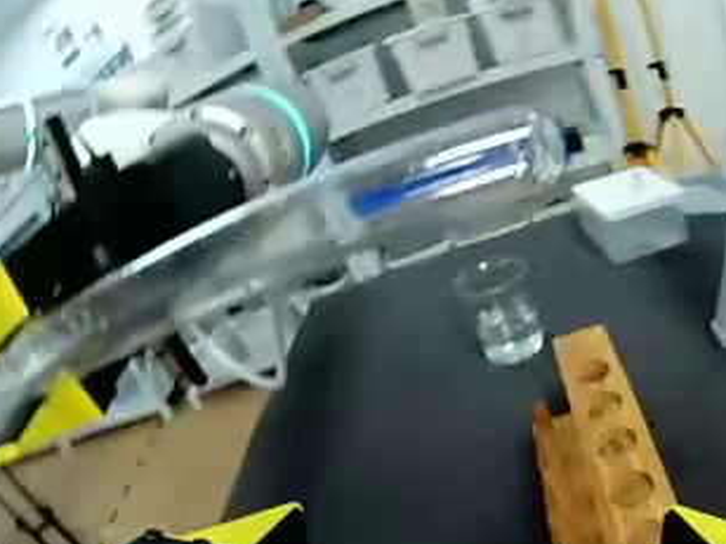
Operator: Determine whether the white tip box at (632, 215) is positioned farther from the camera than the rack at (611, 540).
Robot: yes
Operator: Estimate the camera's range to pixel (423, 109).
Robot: It's roughly 2.28 m from the lens.
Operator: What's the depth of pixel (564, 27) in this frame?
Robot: Roughly 1.88 m from the viewpoint.
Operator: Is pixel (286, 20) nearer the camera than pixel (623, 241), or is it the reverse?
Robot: That's pixel (623, 241).
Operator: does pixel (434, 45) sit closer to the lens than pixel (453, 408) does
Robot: no
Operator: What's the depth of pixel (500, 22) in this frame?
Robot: It's 1.56 m away.
